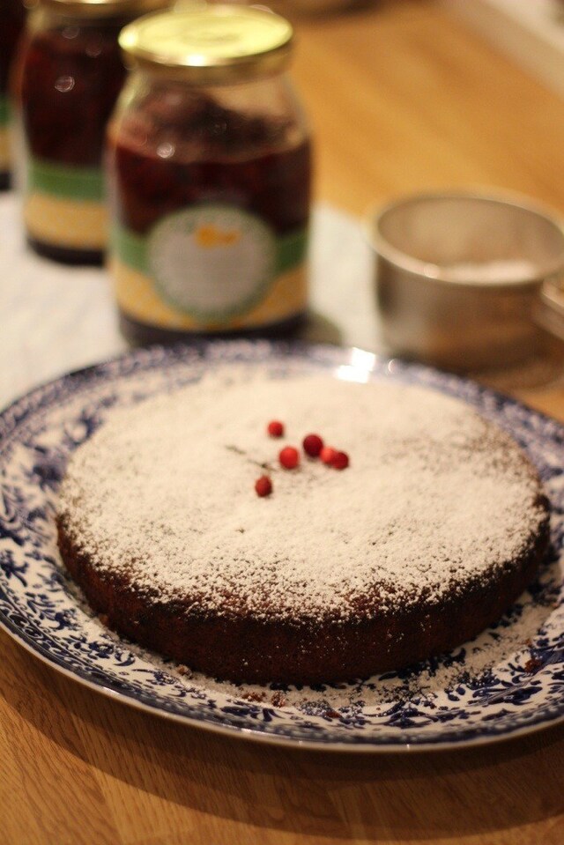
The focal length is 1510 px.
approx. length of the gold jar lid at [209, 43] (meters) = 0.084
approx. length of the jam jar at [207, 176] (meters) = 0.164
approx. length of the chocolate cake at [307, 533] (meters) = 0.200
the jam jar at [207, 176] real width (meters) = 0.102
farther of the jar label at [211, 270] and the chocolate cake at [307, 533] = jar label
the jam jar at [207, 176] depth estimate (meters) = 0.745
